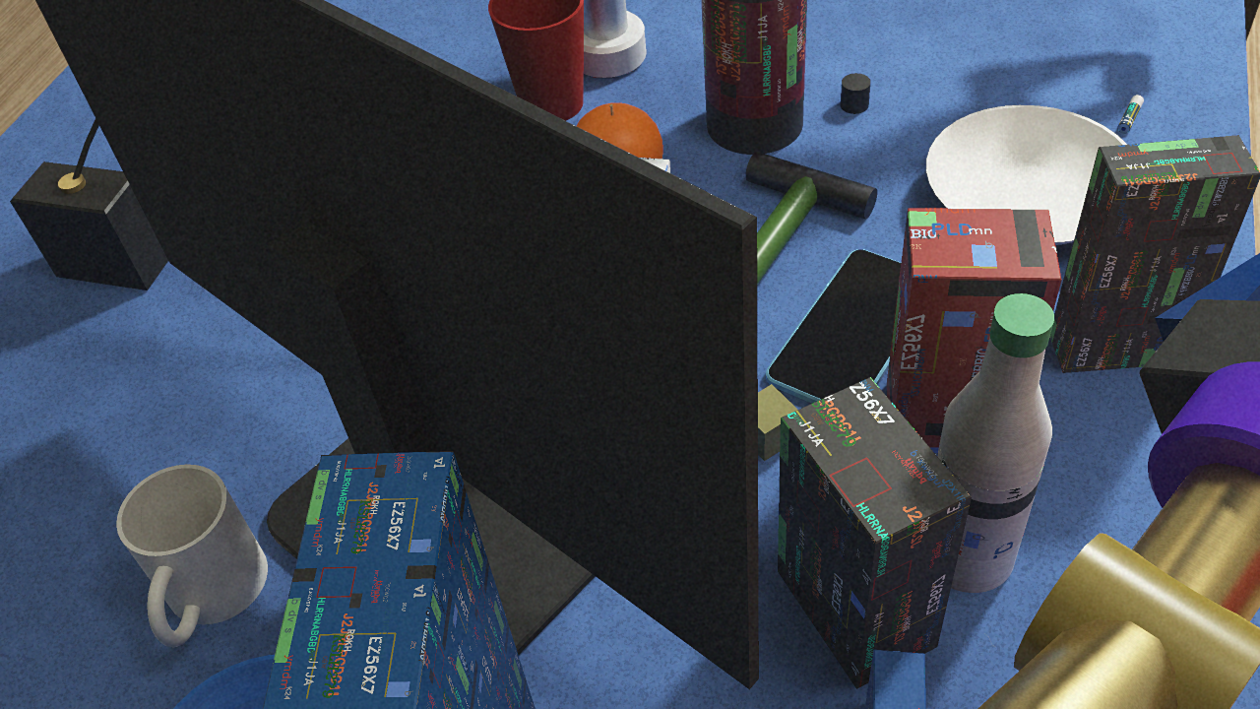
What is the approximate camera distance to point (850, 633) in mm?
717

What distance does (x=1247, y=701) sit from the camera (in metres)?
0.723

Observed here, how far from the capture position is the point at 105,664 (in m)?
0.802

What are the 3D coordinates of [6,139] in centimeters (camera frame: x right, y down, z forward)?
(-61.1, -21.1, 119.3)

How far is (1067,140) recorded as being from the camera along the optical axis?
1038mm

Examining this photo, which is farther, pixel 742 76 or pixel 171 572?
pixel 742 76

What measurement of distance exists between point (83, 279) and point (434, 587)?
70.6 cm

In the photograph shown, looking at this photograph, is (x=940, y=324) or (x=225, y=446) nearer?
(x=940, y=324)

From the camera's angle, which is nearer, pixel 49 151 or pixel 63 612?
pixel 63 612

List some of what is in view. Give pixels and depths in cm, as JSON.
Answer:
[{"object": "monitor", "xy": [461, 291], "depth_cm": 57.7}, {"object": "box", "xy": [960, 299], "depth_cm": 74.1}]

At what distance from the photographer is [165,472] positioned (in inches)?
31.25

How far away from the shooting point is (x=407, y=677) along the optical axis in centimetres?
45.0

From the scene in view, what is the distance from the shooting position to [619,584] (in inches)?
26.71

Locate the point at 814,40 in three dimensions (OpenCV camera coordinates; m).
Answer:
(0.181, -0.307, 1.191)

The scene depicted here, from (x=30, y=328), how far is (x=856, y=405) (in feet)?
2.337

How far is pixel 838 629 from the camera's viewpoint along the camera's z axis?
73.5cm

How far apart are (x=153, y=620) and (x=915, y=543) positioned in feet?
1.507

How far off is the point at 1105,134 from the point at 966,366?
351mm
